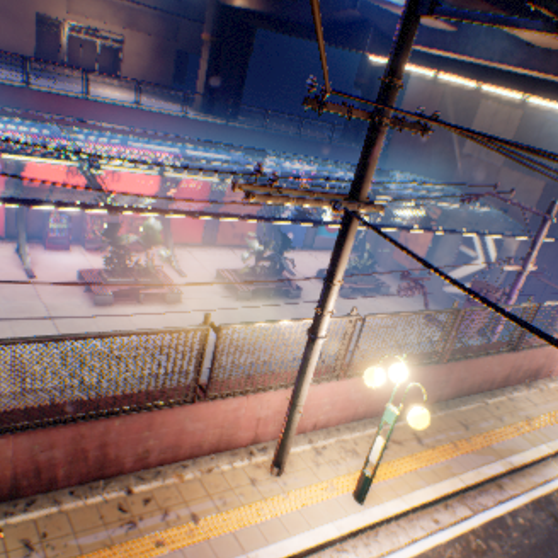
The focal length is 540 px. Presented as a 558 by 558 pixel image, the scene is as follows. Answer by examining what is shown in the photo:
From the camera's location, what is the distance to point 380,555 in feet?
23.1

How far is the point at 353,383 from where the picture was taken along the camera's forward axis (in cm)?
895

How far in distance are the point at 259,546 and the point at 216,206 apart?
2790 centimetres

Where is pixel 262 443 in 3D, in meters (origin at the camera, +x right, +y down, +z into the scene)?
(-0.23, 2.62, 8.37)

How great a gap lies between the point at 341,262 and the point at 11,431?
13.6 feet

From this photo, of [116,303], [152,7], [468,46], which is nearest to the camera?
[468,46]

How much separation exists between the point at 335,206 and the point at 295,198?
45cm

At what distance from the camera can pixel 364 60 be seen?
4658 centimetres

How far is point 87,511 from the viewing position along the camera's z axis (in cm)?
654

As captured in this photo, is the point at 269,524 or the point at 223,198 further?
the point at 223,198

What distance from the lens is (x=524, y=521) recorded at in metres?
8.29

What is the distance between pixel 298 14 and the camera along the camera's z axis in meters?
29.8

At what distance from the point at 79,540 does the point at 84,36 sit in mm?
46546

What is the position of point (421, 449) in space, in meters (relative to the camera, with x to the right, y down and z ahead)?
(2.53, 3.04, 9.17)

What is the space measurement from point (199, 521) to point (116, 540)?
1.02 m

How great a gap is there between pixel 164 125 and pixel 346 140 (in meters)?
22.7

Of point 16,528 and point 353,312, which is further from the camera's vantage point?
point 353,312

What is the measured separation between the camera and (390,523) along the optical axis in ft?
25.0

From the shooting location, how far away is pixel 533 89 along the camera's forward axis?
20321 millimetres

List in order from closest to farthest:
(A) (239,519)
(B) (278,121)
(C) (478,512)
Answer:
(A) (239,519) → (C) (478,512) → (B) (278,121)

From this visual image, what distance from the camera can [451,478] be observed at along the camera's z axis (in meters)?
8.59

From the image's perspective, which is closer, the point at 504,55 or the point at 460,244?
the point at 504,55

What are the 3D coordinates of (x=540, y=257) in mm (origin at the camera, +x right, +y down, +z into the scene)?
(15827, -1170, 32072)
